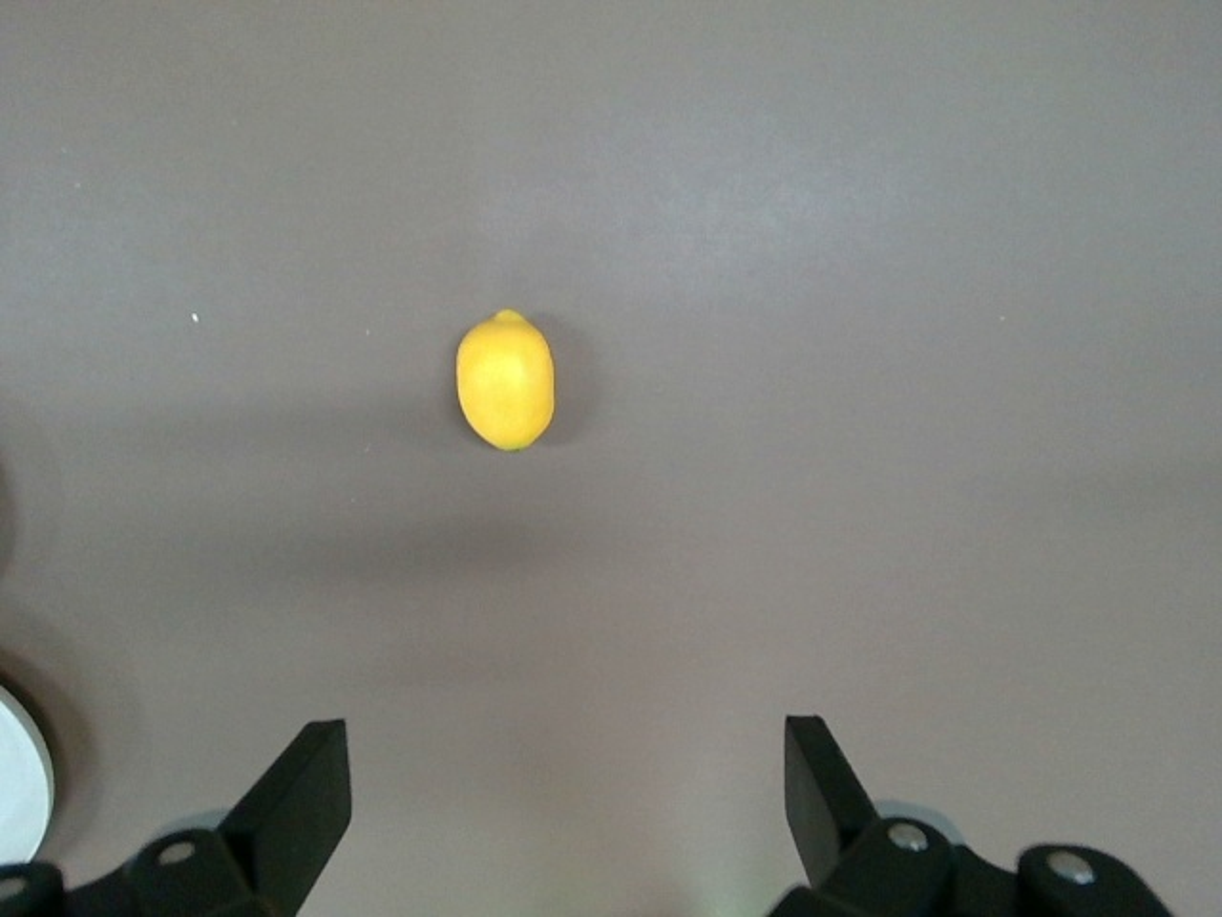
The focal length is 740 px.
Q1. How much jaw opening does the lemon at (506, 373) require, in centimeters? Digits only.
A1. 6.1

